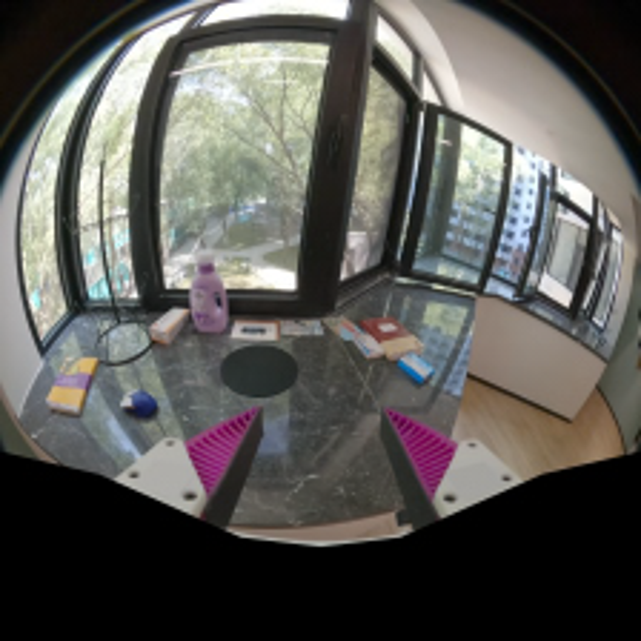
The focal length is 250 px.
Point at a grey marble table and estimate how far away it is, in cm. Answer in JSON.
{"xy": [321, 416], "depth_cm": 56.5}
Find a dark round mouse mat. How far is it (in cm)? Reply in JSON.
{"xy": [258, 370], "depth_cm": 67.4}
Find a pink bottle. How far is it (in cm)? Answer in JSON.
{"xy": [207, 293], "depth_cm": 72.0}
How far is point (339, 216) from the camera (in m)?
0.781
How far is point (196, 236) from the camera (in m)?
0.770
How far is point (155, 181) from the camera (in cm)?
60.0
